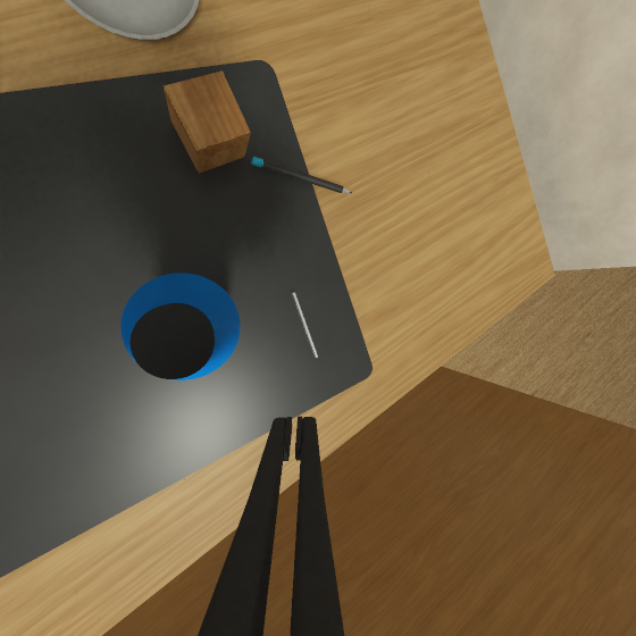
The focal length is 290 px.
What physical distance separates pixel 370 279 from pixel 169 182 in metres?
0.218

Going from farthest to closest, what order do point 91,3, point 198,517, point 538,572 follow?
point 538,572
point 198,517
point 91,3

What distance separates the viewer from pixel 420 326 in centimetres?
36.0

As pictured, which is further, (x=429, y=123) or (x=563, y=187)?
(x=563, y=187)

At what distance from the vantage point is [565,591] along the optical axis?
356 millimetres

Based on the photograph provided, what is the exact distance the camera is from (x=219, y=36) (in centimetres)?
25.3

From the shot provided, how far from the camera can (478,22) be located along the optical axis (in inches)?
13.79

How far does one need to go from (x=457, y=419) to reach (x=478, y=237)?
46.3 cm

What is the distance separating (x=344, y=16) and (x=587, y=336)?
2561mm

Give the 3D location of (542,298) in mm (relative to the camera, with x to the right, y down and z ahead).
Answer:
(1406, -125, 1794)

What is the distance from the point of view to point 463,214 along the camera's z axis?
36.8 cm

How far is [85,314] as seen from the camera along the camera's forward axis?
0.236m

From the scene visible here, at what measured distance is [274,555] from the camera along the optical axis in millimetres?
584

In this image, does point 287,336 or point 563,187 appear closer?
point 287,336

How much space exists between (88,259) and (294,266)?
174 mm

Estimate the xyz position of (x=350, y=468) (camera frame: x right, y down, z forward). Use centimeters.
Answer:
(7.8, 36.3, 69.1)

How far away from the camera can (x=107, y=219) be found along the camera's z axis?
0.235m
